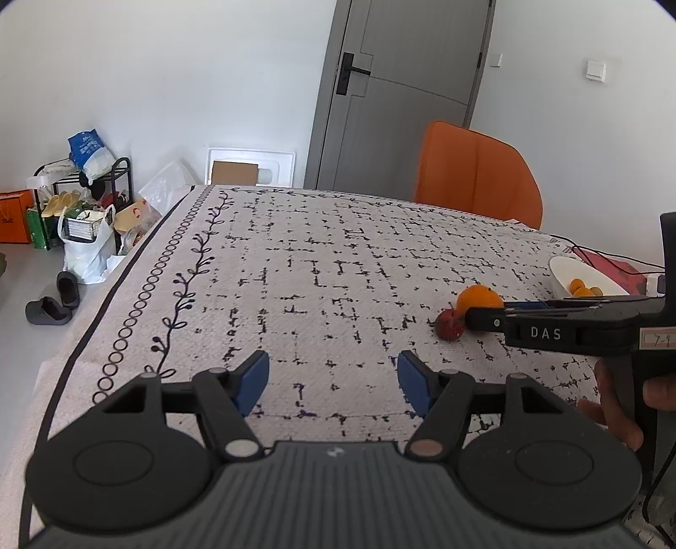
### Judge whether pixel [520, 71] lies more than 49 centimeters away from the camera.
Yes

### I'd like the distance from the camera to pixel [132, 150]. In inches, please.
Estimated at 53.7 inches.

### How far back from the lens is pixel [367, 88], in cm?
I'd estimate 141.1 centimeters.

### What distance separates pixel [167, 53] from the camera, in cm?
I'd estimate 111.6 centimeters.

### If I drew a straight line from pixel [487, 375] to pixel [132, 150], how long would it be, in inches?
Roughly 73.8 inches.

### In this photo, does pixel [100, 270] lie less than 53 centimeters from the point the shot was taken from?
No

